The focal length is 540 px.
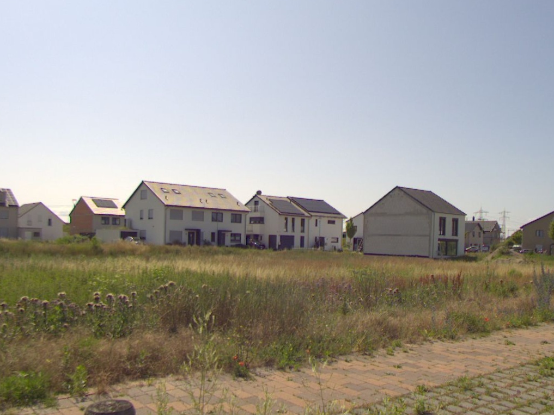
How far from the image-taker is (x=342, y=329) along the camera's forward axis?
24.6 feet

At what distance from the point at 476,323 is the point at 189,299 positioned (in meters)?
4.76

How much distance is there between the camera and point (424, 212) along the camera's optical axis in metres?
72.3

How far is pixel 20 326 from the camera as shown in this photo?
5962 mm

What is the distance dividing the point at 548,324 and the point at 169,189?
7204 centimetres

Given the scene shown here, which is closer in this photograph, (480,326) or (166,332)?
(166,332)

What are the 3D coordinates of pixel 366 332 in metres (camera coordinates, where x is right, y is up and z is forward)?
(1.23, -1.66, 7.32)

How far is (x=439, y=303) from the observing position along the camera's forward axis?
9.67m

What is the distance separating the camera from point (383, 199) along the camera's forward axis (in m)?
77.9

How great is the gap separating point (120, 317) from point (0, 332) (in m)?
1.61

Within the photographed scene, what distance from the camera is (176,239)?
240 ft

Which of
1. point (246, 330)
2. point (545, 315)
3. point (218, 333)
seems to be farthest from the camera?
point (545, 315)

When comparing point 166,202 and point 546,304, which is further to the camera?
point 166,202

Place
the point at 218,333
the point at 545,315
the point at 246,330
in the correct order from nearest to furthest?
the point at 246,330
the point at 218,333
the point at 545,315

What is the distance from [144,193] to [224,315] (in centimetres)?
7296

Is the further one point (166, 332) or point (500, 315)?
point (500, 315)

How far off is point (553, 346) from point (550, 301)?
3382mm

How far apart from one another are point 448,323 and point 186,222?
6909 centimetres

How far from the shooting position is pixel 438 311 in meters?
9.77

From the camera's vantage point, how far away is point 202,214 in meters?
77.5

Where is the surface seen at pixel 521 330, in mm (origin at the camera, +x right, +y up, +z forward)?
(4077, -1969, 8880)

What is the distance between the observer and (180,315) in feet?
24.1

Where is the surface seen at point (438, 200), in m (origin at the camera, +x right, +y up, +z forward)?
(22.76, 0.92, 76.33)
